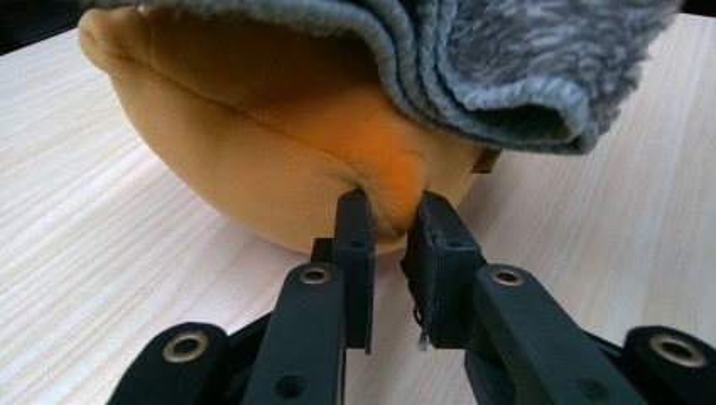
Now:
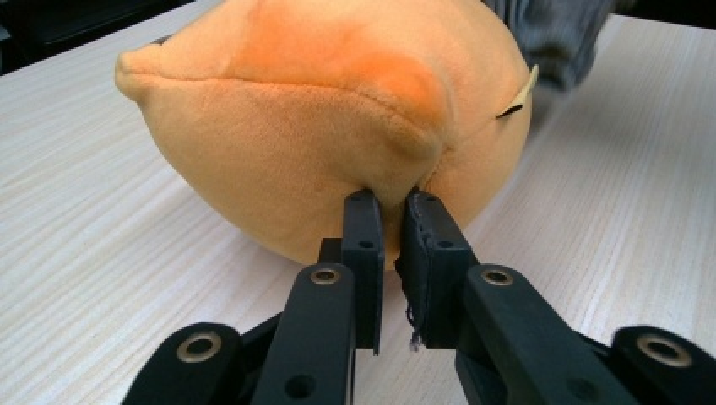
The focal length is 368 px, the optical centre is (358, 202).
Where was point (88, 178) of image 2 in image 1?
[40, 173]
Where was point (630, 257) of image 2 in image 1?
[587, 239]
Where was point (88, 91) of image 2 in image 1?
[48, 86]
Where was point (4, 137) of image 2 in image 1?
out of view
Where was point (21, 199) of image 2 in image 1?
out of view
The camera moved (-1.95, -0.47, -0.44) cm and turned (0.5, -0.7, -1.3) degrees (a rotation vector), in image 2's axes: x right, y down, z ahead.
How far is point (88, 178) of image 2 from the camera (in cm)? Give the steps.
Same point in image 1: (40, 173)
Lens distortion: small
With the camera's turn undone = (40, 173) rotated by (-0.5, 0.7, 1.3) degrees = (49, 169)
Disparity in x = 49 - 88 = -39 px
Pixels from centre = 49 - 358 = -309 px
Depth = (focal length * move right - pixels from centre * move ahead) / disparity = (368 * (-1.95) - (-309) * (-0.44)) / (-39) = (-717.6 - 135.96) / (-39) = -853.56 / (-39) = 21.9 cm
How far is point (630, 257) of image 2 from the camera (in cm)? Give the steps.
Same point in image 1: (587, 239)
Lens distortion: small
With the camera's turn undone = (587, 239) rotated by (-0.5, 0.7, 1.3) degrees = (593, 248)
Disparity in x = 593 - 630 = -37 px
Pixels from centre = 593 - 358 = 235 px
Depth = (focal length * move right - pixels from centre * move ahead) / disparity = (368 * (-1.95) - 235 * (-0.44)) / (-37) = (-717.6 - (-103.4)) / (-37) = -614.2 / (-37) = 16.6 cm
